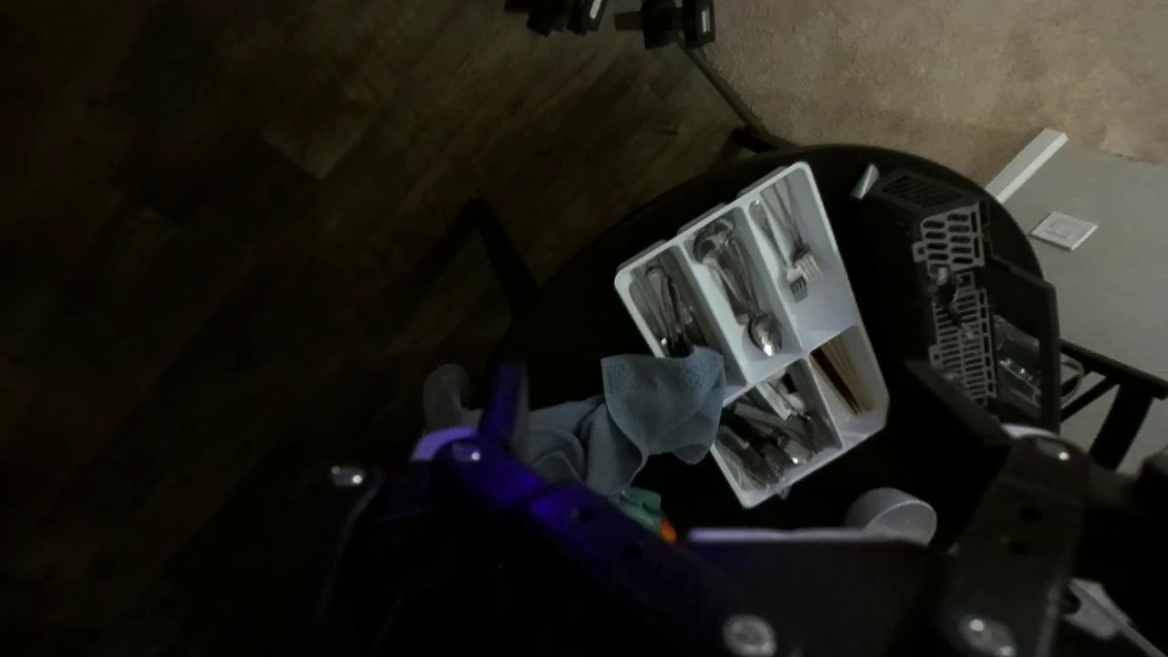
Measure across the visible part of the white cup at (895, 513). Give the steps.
Actual span ≈ 17.4 cm
Edges: (849, 506), (937, 521)
Span in pixels = √((937 − 849)² + (521 − 506)²) = 89 px
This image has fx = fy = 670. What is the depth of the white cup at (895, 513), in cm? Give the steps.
Depth = focal length × actual span ÷ span in pixels = 670 × 17.4 ÷ 89 = 131.0 cm
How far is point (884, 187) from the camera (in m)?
0.83
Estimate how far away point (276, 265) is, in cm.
128.7
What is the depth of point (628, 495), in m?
1.06
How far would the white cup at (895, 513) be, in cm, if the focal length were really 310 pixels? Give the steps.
Depth = focal length × actual span ÷ span in pixels = 310 × 17.4 ÷ 89 = 60.6 cm
